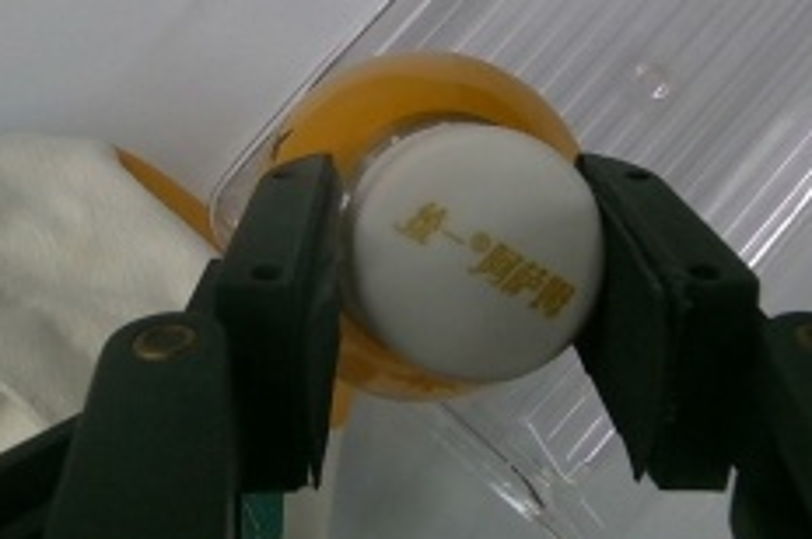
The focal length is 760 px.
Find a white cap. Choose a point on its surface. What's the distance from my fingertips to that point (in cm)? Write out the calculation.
Where the fingertips would meet: pixel (450, 211), depth ~ 11.2 cm
White cap: pixel (474, 253), depth ~ 8.9 cm
Ahead = object depth - fingertip depth = 8.9 - 11.2 = -2.3 cm
Right of the fingertips ~ 0.1 cm
Down from the fingertips ~ 0.4 cm
Straight-line distance = sqrt(ahead**2 + right**2 + down**2) = sqrt((-2.3)**2 + 0.1**2 + 0.4**2) = 2.3 cm
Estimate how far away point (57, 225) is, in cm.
16.2
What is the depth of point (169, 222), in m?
0.17
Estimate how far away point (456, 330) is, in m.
0.09
